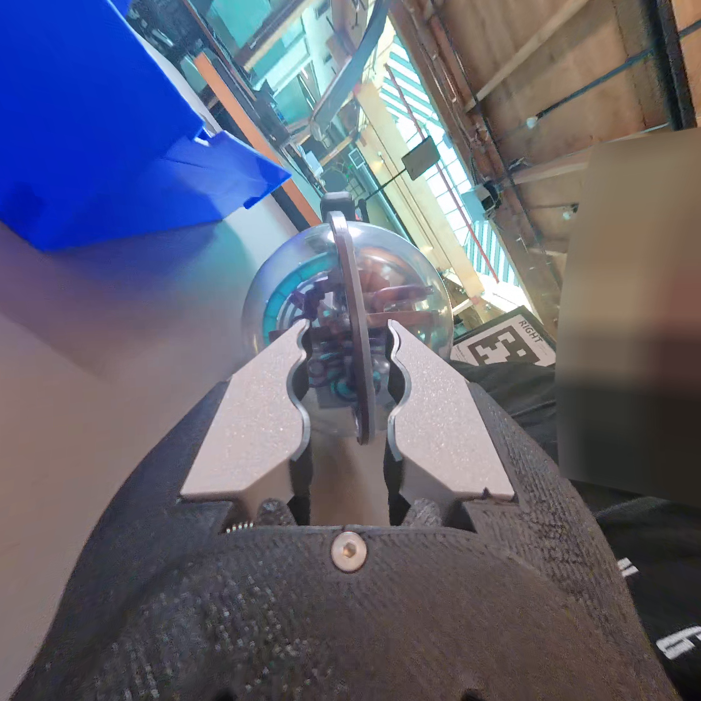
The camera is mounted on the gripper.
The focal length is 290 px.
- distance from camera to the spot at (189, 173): 159 mm
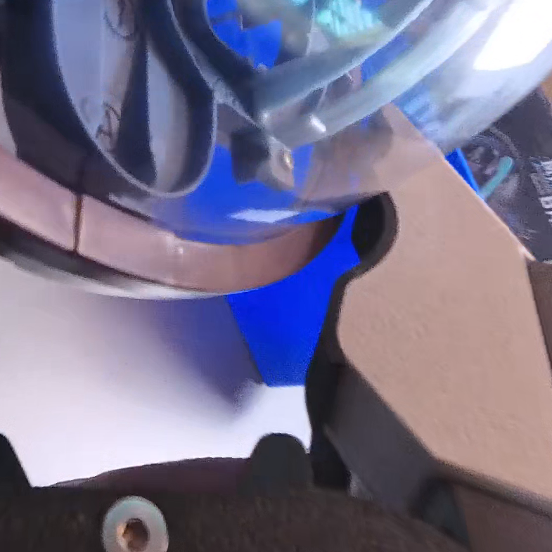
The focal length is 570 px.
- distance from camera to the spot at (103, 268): 62 mm
